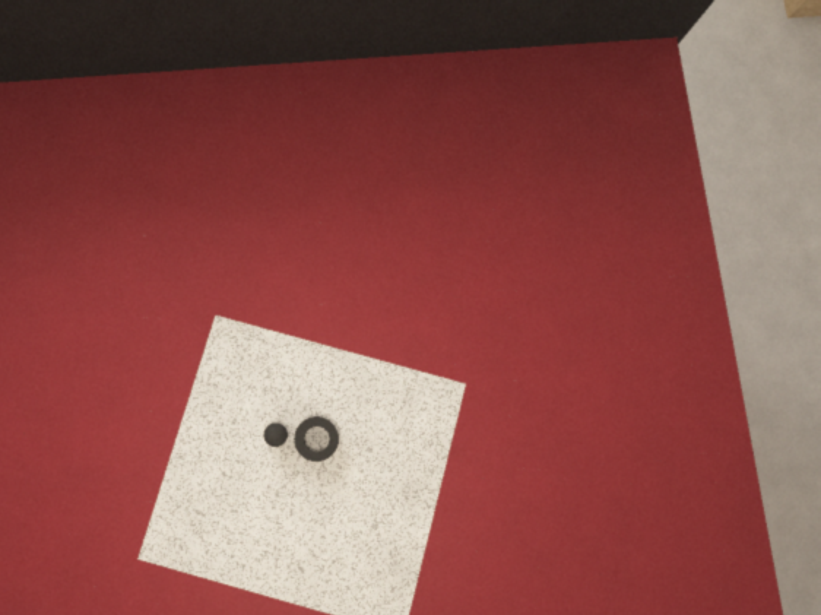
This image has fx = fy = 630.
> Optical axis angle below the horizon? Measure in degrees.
75
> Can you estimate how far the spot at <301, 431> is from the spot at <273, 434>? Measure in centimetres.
3.6
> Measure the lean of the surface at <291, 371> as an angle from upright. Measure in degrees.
90
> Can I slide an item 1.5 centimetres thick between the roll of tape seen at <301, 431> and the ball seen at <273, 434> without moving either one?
Nope
